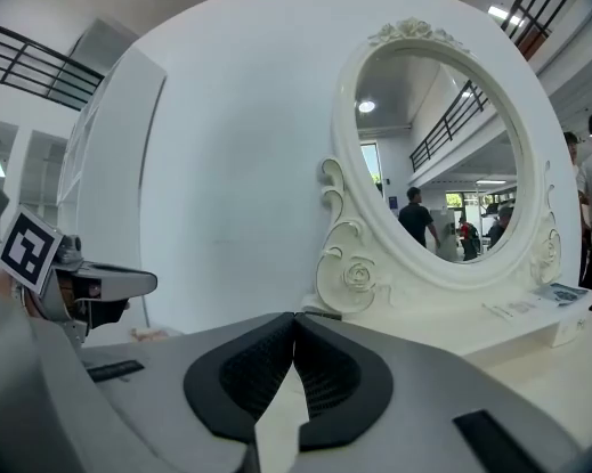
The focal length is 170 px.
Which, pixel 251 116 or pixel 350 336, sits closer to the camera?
pixel 350 336

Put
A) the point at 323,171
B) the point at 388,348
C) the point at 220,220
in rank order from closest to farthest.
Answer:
the point at 388,348
the point at 323,171
the point at 220,220

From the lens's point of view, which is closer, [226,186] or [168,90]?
[226,186]

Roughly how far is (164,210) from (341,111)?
616mm

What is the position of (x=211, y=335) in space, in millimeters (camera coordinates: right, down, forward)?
(-41, 49, 74)

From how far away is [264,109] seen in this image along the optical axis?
0.400m

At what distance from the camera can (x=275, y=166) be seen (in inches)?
15.65

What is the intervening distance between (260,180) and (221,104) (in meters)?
0.322

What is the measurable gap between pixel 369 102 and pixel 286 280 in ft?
1.529

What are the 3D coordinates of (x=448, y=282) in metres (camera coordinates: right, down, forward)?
(0.283, 0.089, 0.255)

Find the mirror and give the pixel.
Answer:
(444, 151)

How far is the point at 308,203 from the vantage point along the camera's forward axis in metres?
0.379

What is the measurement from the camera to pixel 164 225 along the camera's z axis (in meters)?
0.511

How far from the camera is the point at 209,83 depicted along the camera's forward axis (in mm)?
452

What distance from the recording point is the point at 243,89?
415 mm

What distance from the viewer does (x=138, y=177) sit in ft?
1.761

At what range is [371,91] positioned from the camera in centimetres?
31.1

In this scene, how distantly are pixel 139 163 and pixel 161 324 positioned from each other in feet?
2.184
